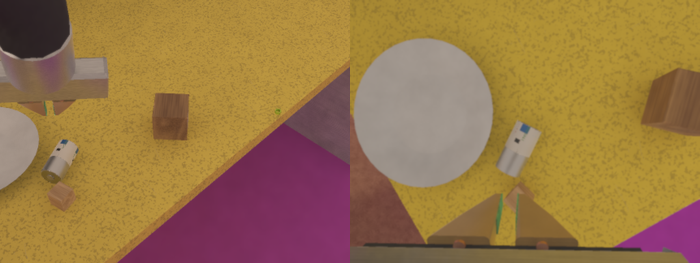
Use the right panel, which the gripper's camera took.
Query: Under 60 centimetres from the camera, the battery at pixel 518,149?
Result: yes
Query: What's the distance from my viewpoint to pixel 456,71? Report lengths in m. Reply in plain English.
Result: In this image, the depth of pixel 456,71 is roughly 0.28 metres.
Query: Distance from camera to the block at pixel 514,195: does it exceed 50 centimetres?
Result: no
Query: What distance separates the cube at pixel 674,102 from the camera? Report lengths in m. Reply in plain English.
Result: The cube at pixel 674,102 appears at a camera distance of 0.20 metres.
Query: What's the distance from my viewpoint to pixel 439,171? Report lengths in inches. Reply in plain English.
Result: The camera is separated from pixel 439,171 by 11 inches.
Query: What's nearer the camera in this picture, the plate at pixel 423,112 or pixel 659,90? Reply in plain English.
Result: In this photo, of the plate at pixel 423,112 and pixel 659,90, the one closer to the camera is pixel 659,90.
